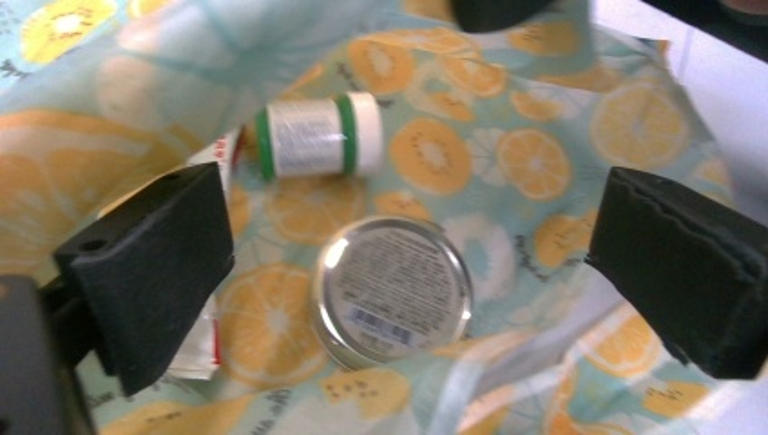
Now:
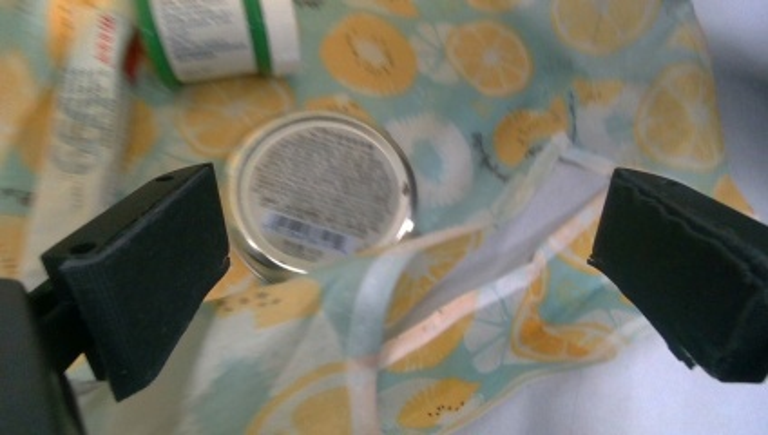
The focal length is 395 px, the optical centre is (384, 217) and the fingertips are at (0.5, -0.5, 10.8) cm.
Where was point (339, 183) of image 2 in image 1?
[408, 283]
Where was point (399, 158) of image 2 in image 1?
[457, 261]
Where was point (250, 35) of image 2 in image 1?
[343, 145]
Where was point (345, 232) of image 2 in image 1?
[411, 329]
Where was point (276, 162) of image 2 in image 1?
[356, 260]
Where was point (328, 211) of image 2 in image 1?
[398, 308]
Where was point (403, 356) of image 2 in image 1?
out of view
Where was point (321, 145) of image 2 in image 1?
[395, 248]
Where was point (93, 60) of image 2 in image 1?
[210, 155]
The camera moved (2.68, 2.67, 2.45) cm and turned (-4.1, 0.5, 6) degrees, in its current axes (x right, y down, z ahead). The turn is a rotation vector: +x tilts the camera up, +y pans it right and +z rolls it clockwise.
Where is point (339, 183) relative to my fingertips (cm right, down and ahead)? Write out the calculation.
In image 1: (408, 283)
Lens distortion: small
Without the rotation = (408, 283) rotated by (4.1, -0.5, -6) degrees = (410, 252)
Shift in x = 410 - 339 = 71 px
Pixels from centre = 410 - 384 = 26 px
Depth = (focal length · move right - pixels from centre · move ahead) / shift = (395 · 2.68 - 26 · 2.45) / 71 = (1058.6 - 63.7) / 71 = 994.9 / 71 = 14.0 cm
Right of the camera = (x - centre x) · depth / focal length = (339 - 384) · 14.0 / 395 = -1.6 cm
Down from the camera = (y - centre y) · depth / focal length = (183 - 217) · 14.0 / 395 = -1.2 cm
From the fingertips = (right, down, depth) - fingertips = (-1.6, -1.2, 14.0) - (0.5, -0.5, 10.8) = (-2.1, -0.7, 3.2) cm
Is that point where the fingertips would close? no
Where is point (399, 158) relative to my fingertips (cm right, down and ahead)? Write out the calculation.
In image 1: (457, 261)
Lens distortion: small
Without the rotation = (457, 261) rotated by (4.1, -0.5, -6) degrees = (456, 225)
Shift in y = 225 - 158 = 67 px
Pixels from centre = 225 - 217 = 8 px
Depth = (focal length · move down - pixels from centre · move ahead) / shift = (395 · 2.67 - 8 · 2.45) / 67 = (1054.65 - 19.6) / 67 = 1035.05 / 67 = 15.4 cm
Right of the camera = (x - centre x) · depth / focal length = (399 - 384) · 15.4 / 395 = 0.6 cm
Down from the camera = (y - centre y) · depth / focal length = (158 - 217) · 15.4 / 395 = -2.3 cm
From the fingertips = (right, down, depth) - fingertips = (0.6, -2.3, 15.4) - (0.5, -0.5, 10.8) = (0.1, -1.8, 4.6) cm
Is that point where the fingertips would close? no
